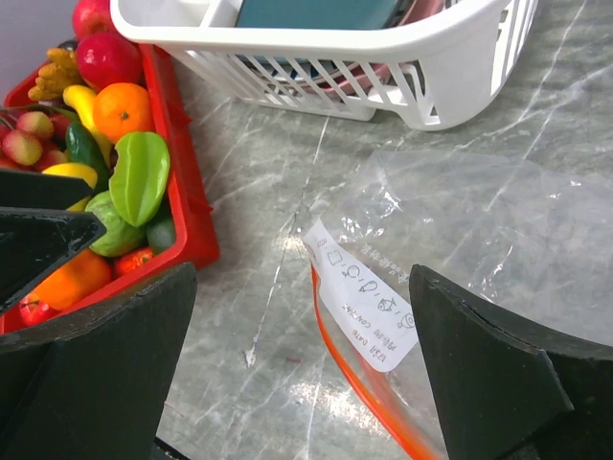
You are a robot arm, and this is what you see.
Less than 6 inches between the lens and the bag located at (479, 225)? no
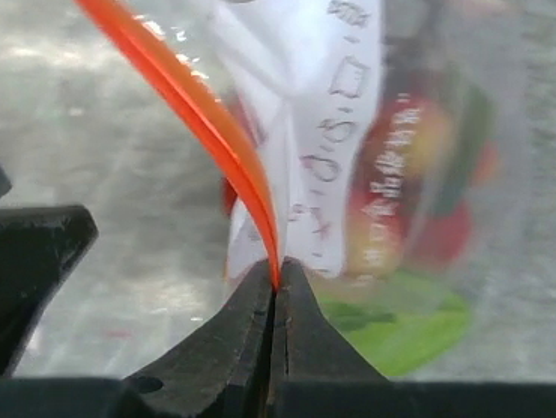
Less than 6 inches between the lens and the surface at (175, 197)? no
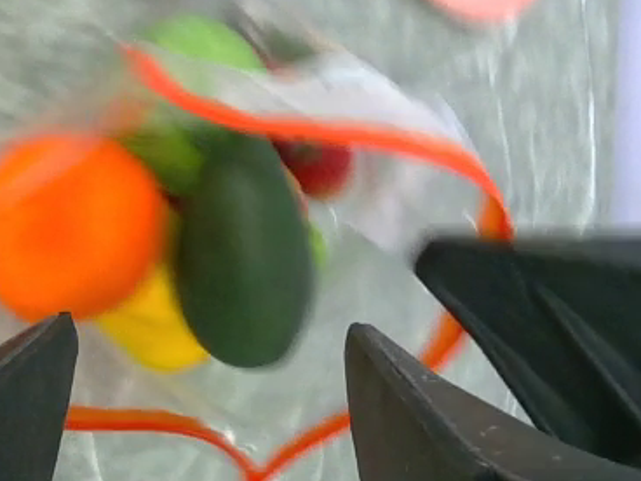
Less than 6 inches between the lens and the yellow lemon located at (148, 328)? no
